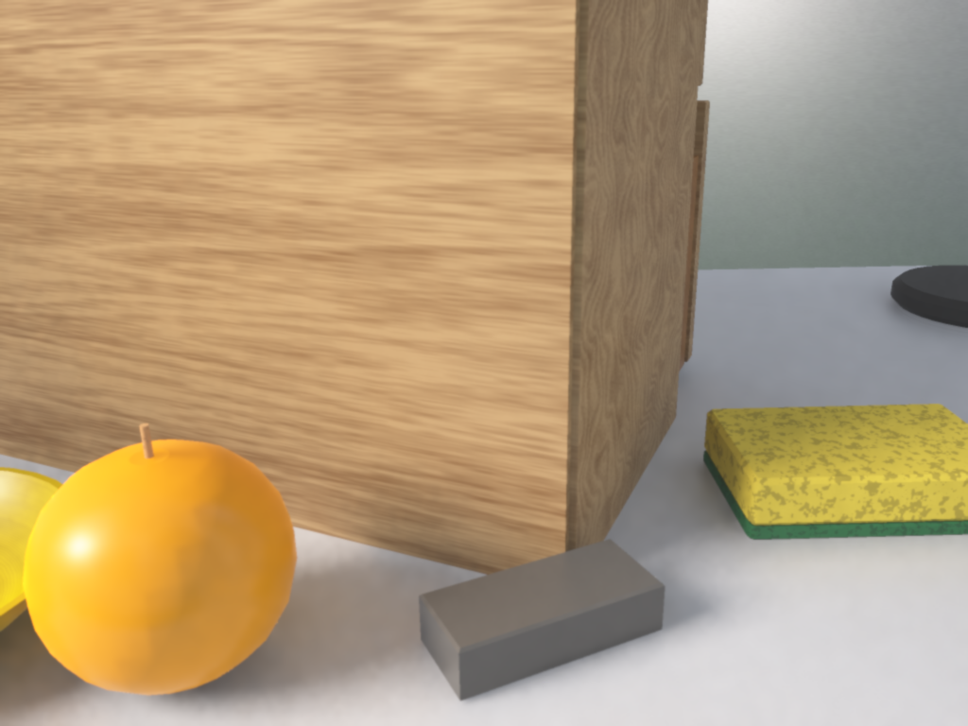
Query: Which is the more distant of the block located at [538, 616] and the sponge located at [841, 470]?
A) the sponge
B) the block
Result: A
Query: Which is the more distant of the point at [82, 122] and the point at [959, 303]?
A) the point at [82, 122]
B) the point at [959, 303]
Result: B
Query: Which is the more distant of the point at [923, 24] and the point at [233, 674]?
A) the point at [233, 674]
B) the point at [923, 24]
Result: B
Query: Which is the more distant of the point at [824, 423] and the point at [876, 707]?
A) the point at [876, 707]
B) the point at [824, 423]
Result: B
Query: How far is the point at [213, 583] from where the picture was taken?
A) 23 centimetres
B) 42 centimetres
C) 77 centimetres
D) 141 centimetres
Result: A
